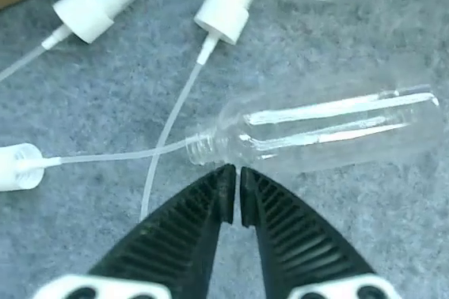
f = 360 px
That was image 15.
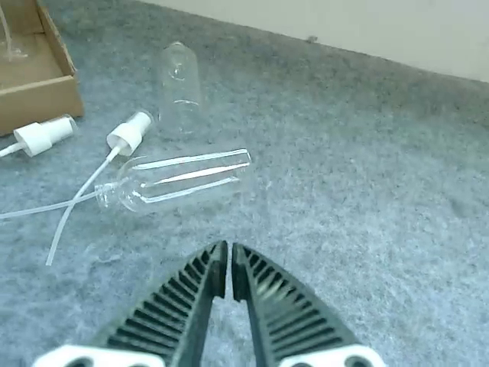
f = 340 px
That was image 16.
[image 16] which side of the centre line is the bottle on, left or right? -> Left
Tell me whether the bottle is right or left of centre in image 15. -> Right
